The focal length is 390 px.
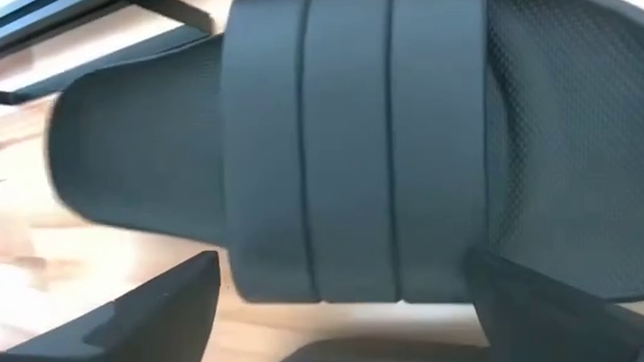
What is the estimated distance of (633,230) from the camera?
116 mm

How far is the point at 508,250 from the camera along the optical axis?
0.428 ft

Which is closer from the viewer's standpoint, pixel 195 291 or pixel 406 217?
pixel 195 291

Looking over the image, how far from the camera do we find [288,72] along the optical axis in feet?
0.410

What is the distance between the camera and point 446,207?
119 millimetres

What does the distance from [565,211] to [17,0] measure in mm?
326

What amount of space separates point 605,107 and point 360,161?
74 mm

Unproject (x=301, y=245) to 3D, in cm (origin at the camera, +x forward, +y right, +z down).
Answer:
(12.9, -0.7, 2.1)

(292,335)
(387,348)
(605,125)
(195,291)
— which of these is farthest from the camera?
(292,335)

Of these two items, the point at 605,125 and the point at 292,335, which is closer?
the point at 605,125

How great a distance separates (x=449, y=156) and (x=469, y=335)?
0.085 metres

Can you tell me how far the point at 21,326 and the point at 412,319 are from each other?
12.95 inches

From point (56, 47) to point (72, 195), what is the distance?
134mm

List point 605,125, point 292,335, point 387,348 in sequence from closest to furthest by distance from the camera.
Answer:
point 605,125
point 387,348
point 292,335

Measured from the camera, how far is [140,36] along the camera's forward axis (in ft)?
0.764

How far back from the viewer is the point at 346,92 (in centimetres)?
12.2

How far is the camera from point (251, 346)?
0.689ft

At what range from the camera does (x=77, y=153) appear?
19.3 cm

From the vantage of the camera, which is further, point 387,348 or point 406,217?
point 387,348

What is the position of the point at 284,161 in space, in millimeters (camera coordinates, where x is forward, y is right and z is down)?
(127, -12, -6)

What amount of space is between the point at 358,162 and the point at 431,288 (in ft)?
0.156

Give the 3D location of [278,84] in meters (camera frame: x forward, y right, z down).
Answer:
(0.126, -0.014, -0.030)

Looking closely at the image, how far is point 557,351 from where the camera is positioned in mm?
75
